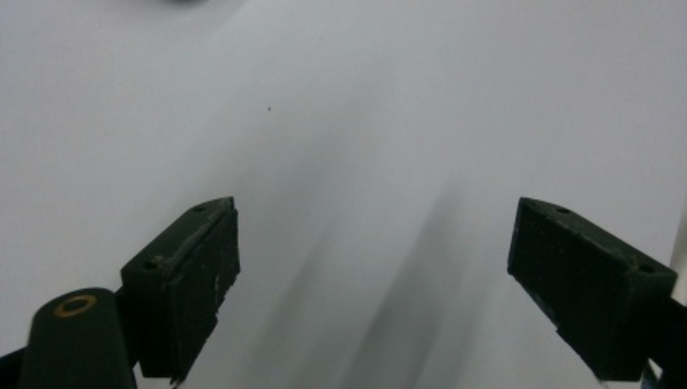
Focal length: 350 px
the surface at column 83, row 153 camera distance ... 6 inches.
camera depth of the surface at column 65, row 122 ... 6 inches.
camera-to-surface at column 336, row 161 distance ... 6 inches.
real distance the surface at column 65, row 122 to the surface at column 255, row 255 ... 4 inches.
